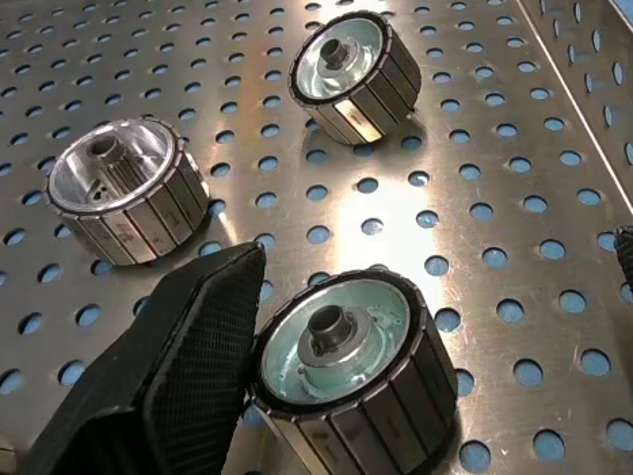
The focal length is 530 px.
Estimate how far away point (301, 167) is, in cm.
16.4
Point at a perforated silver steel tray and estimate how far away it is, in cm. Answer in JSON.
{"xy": [167, 3], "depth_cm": 23.9}
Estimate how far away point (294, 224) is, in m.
0.15
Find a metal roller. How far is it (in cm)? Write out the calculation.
Location: (125, 186)
Edges: (87, 135), (176, 246)
Size in pixels = √((176 − 87)² + (246 − 135)²) = 142 px
Actual size ≈ 3.9 cm
Distance from the camera = focal length × actual size ÷ size in pixels = 530 × 3.9 ÷ 142 = 14.6 cm
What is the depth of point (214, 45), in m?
0.21
